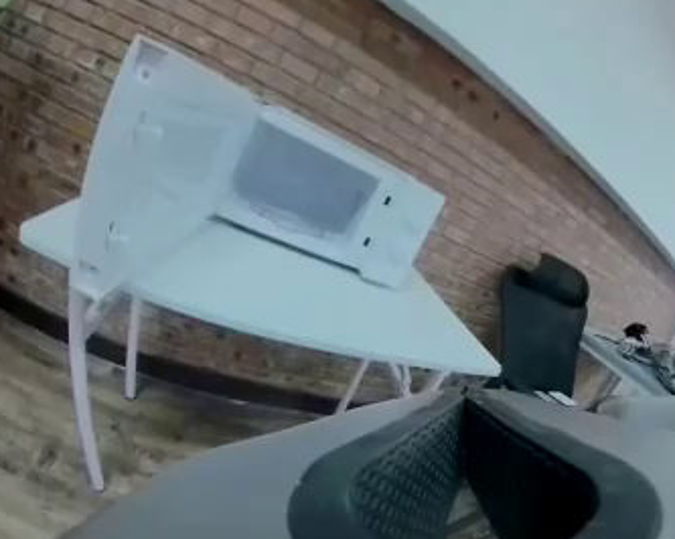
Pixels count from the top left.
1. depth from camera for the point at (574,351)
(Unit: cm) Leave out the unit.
101
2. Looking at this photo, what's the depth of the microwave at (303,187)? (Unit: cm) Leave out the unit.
65
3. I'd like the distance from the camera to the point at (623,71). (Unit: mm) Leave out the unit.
676
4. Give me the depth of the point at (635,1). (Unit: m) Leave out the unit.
0.54
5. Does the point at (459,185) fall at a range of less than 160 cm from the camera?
yes
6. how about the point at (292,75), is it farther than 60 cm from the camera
yes
